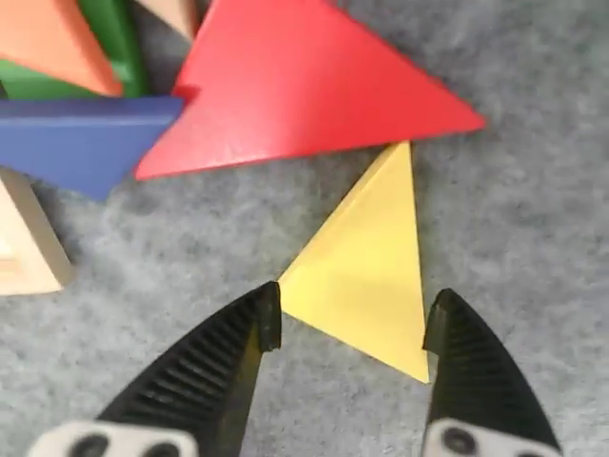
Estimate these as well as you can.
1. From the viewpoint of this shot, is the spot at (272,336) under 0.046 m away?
no
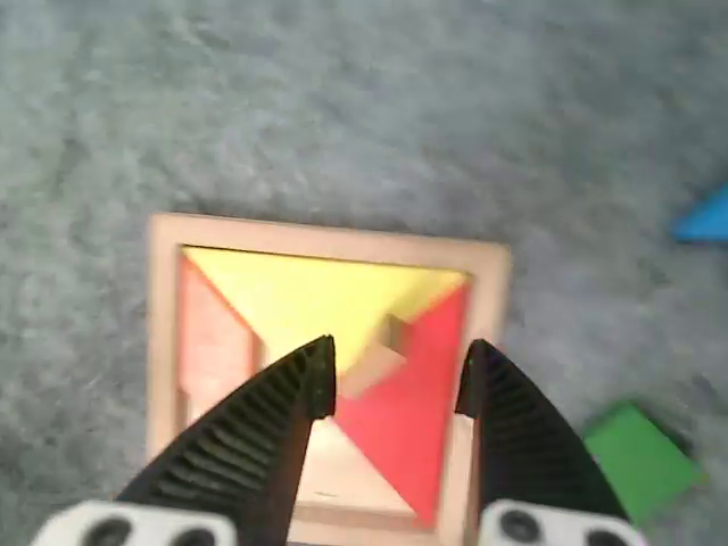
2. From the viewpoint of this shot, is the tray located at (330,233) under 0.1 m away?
no
